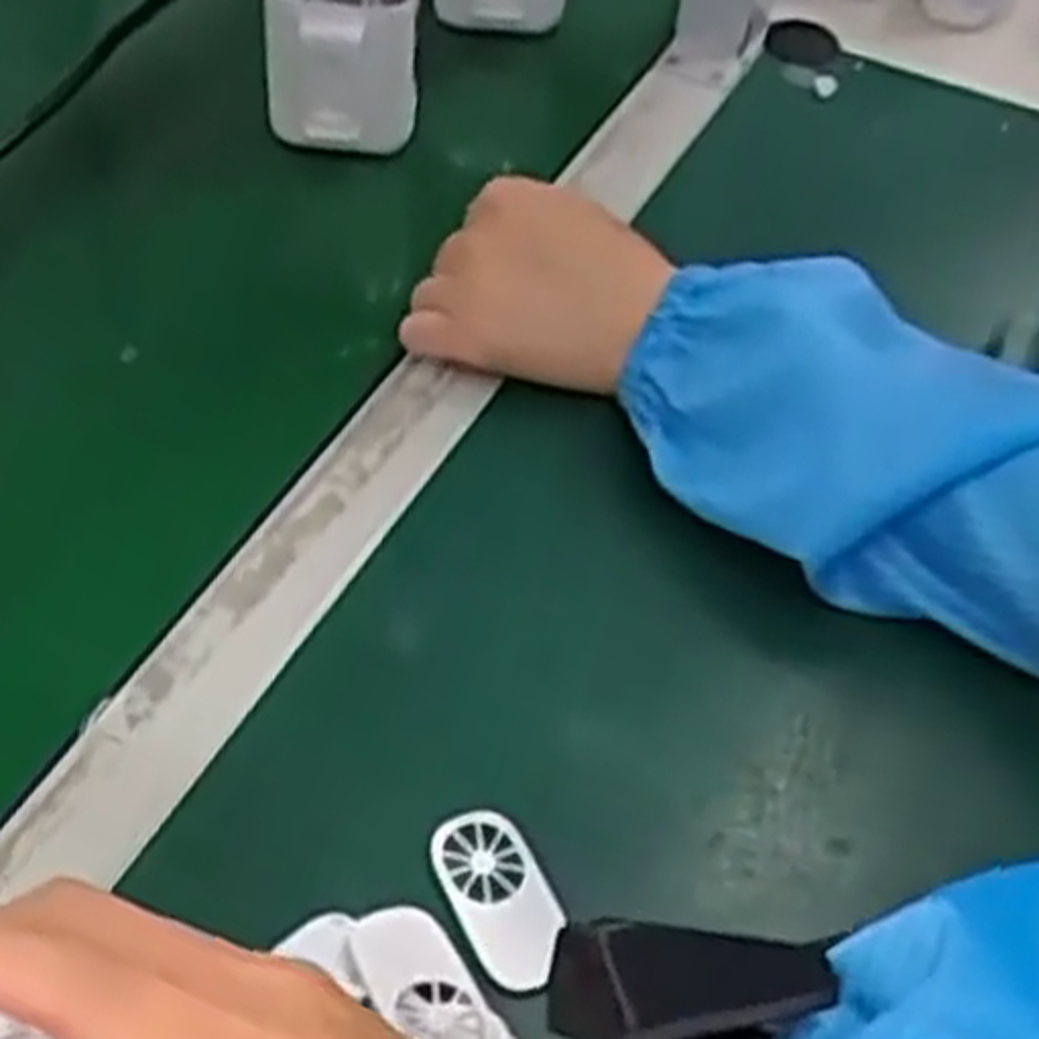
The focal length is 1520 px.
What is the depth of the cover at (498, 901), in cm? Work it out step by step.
Opposite edges: (456, 815), (544, 987)
Actual size ~ 5.8 cm
Apparent size = sqrt((544 - 456)**2 + (987 - 815)**2) = 193 px
Distance from the camera = focal length * actual size / apparent size = 1520 * 5.8 / 193 = 45.7 cm
